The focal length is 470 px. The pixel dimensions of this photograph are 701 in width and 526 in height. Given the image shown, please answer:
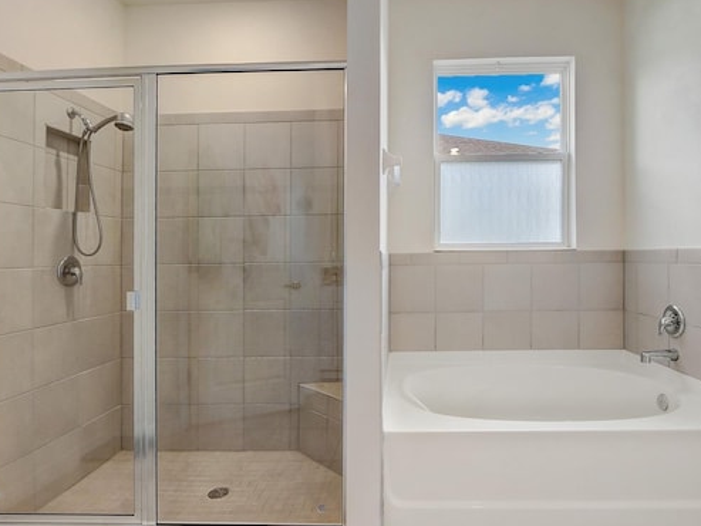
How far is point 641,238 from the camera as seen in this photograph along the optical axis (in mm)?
2388

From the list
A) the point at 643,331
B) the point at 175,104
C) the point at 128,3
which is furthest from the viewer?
the point at 128,3

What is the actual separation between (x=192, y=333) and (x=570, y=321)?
199 centimetres

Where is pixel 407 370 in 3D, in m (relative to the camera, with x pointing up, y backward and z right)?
(-0.58, -2.53, 0.31)

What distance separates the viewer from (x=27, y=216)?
79.6 inches

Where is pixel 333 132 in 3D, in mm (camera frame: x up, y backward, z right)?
(521, -1902, -63)

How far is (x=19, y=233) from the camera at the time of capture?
6.63 ft

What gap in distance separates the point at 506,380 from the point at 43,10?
2883mm

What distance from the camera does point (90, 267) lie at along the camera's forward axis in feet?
6.62

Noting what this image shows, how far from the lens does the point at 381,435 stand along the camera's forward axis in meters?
1.71

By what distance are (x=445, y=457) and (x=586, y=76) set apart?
7.25ft

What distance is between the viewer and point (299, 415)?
198 centimetres

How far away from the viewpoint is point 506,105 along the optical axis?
272 cm

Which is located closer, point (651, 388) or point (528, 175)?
point (651, 388)

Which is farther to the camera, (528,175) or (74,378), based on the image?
(528,175)

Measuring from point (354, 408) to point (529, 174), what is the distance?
1782 millimetres

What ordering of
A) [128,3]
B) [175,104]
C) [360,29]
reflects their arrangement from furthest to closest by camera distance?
[128,3]
[175,104]
[360,29]

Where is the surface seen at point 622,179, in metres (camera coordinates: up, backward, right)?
(0.48, -2.57, 1.55)

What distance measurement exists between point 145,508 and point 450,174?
2187mm

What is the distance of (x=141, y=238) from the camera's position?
1.96m

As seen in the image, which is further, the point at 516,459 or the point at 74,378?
the point at 74,378

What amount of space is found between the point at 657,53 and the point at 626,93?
30cm

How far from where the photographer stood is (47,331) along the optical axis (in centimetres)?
205
